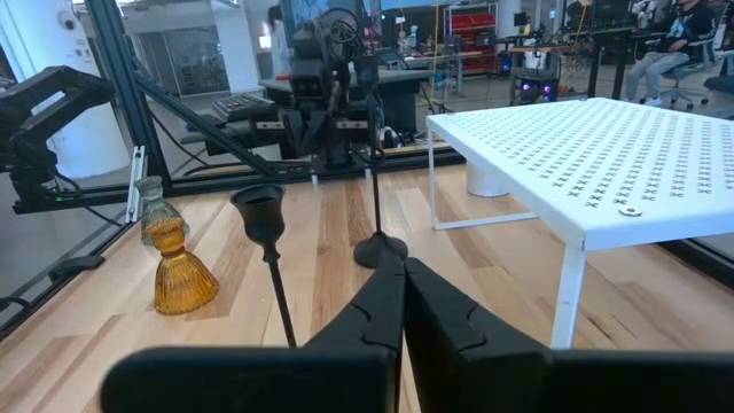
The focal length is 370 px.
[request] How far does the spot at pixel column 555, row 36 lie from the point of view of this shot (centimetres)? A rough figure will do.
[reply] 381 cm
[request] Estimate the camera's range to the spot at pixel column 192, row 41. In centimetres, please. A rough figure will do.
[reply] 385 cm
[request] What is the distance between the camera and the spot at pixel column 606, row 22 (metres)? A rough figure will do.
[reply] 3.58 m
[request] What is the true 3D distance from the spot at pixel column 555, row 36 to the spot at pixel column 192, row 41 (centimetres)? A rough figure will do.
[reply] 376 cm
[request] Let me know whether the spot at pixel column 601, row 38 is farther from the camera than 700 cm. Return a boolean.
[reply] false
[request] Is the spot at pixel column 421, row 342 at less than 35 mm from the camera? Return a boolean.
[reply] false
